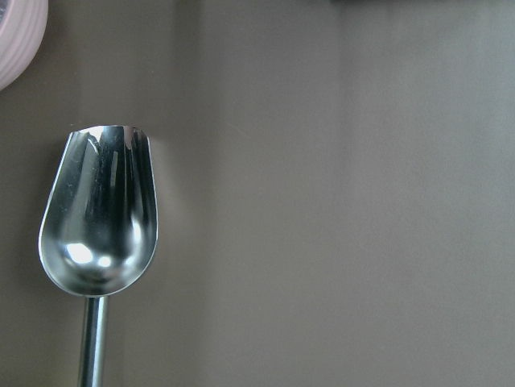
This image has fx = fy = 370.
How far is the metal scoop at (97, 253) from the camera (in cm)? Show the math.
Actual size ≈ 9.0 cm
Edge pixels: (38, 237), (146, 268)
Size in the image = √((146 - 38)² + (268 - 237)²) = 112 px
Depth = focal length · actual size / size in the image = 370 · 9.0 / 112 = 29.7 cm
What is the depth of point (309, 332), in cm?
34.0
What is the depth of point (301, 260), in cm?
33.9
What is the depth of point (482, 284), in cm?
33.6
